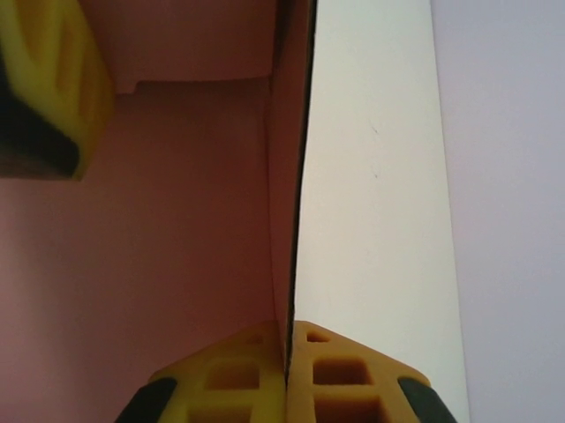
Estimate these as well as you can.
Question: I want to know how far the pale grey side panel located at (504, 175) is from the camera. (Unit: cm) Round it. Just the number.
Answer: 44

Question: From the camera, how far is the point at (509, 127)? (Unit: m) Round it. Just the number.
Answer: 0.42

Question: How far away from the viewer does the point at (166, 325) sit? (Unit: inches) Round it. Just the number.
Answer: 5

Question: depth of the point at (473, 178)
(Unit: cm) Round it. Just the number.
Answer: 46

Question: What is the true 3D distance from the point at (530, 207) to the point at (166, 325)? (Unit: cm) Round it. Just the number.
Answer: 47

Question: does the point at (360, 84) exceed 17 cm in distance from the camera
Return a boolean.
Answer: True

